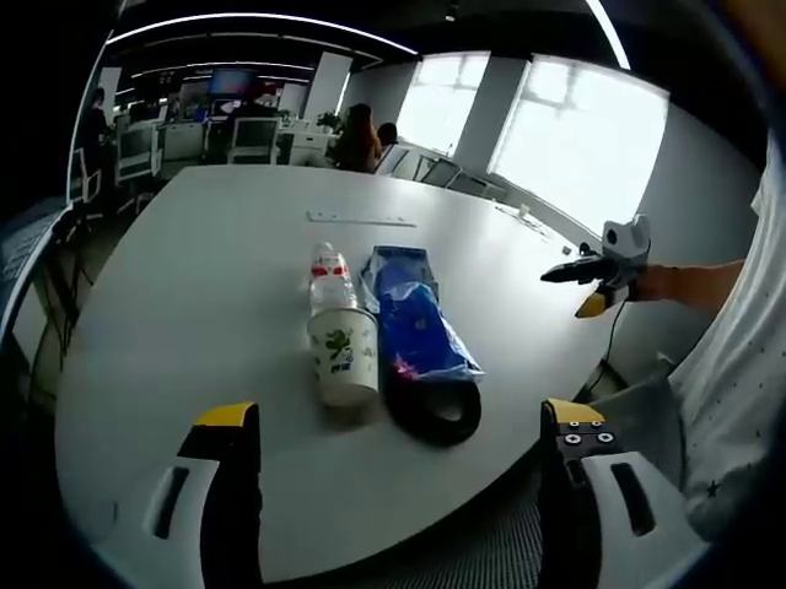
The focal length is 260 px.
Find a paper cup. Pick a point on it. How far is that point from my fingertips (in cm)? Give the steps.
Where the fingertips would meet: at (394, 391), depth ≈ 12.4 cm
Paper cup: at (342, 334), depth ≈ 23.0 cm
Ahead = object depth − fingertip depth = 23.0 − 12.4 = 10.6 cm
Right of the fingertips ≈ -5.0 cm
Down from the fingertips ≈ -1.2 cm
Distance = √(ahead² + right² + down²) = √(10.6² + (-5.0)² + (-1.2)²) = 11.8 cm
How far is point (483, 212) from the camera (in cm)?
121.7
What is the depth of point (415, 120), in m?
3.703
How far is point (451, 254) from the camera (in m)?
0.615
